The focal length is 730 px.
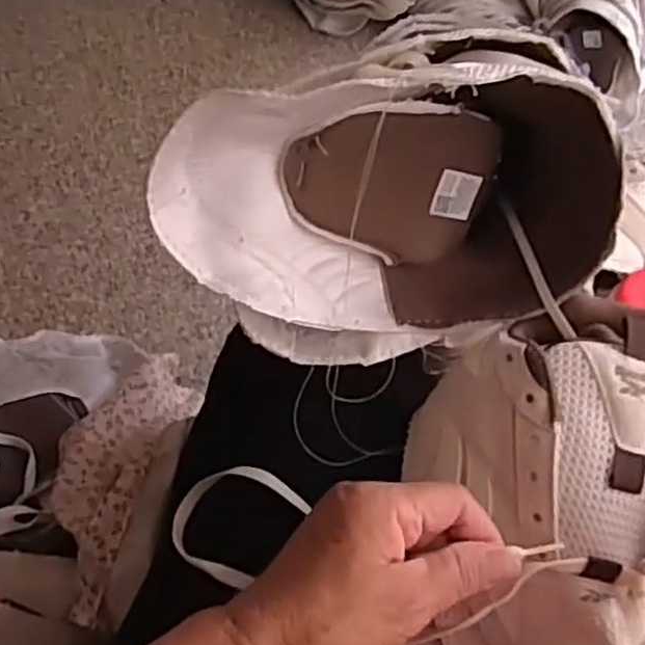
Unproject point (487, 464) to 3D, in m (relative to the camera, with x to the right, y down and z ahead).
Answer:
(0.078, 0.068, 0.368)

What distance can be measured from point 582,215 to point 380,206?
102 mm

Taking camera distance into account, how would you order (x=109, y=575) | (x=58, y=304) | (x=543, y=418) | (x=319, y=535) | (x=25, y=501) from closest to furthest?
1. (x=319, y=535)
2. (x=543, y=418)
3. (x=109, y=575)
4. (x=25, y=501)
5. (x=58, y=304)

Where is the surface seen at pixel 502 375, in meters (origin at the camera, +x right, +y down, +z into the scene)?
(0.086, 0.025, 0.372)

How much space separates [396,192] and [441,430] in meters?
0.13

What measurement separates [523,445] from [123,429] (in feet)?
1.29

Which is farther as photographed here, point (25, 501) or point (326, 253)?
point (25, 501)

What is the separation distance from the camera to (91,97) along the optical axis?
1.11 m

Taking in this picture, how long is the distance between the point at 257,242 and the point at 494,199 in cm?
17.5

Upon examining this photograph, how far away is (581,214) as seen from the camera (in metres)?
0.39

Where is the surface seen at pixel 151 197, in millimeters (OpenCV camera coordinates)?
(-74, -54, 305)

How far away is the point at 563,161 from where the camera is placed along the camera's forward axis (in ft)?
1.28

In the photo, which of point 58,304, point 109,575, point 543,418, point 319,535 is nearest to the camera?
point 319,535

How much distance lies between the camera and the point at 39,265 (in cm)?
94.0

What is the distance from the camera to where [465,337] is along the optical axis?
0.46 meters

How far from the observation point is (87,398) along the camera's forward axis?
68.5cm

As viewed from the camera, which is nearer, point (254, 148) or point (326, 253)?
point (254, 148)

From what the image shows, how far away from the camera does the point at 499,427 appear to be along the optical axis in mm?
368

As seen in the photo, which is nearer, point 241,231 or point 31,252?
point 241,231

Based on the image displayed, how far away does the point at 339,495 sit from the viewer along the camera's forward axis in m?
0.33

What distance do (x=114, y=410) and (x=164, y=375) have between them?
0.07 metres

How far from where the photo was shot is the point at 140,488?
0.52 m

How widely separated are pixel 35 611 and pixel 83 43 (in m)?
0.96
